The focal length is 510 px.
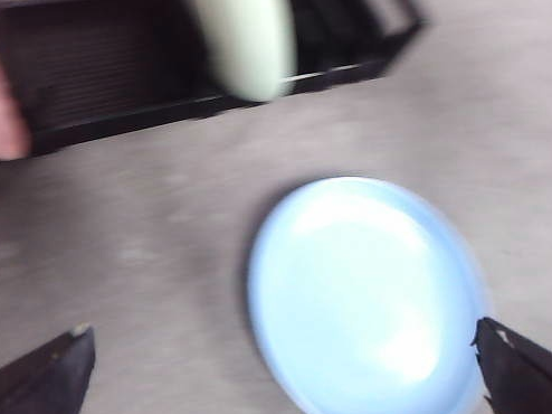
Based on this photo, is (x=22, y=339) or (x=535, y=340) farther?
(x=535, y=340)

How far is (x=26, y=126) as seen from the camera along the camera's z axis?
33.7cm

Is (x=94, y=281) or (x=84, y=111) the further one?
(x=84, y=111)

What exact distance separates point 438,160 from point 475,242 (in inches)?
3.43

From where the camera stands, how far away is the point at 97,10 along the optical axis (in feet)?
1.332

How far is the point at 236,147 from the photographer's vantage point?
1.376 ft

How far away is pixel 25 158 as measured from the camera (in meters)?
0.351

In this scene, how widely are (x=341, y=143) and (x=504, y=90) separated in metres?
0.247

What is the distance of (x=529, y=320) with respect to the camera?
1.516 feet

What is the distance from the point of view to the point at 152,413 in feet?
1.050

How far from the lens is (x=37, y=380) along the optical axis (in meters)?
0.099

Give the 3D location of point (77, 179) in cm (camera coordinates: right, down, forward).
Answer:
(-13.9, -1.9, 35.9)

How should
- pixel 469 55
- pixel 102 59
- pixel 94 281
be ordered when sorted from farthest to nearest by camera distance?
pixel 469 55 → pixel 102 59 → pixel 94 281

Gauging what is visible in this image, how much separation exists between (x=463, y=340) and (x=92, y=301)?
0.935 feet

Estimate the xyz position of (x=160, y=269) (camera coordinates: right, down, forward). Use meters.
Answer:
(-0.081, 0.044, 0.357)

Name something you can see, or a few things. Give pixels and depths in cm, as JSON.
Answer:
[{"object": "blue plate", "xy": [368, 309], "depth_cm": 40.1}]

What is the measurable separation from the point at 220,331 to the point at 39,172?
0.165 meters

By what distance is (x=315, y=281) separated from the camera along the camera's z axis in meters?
0.391
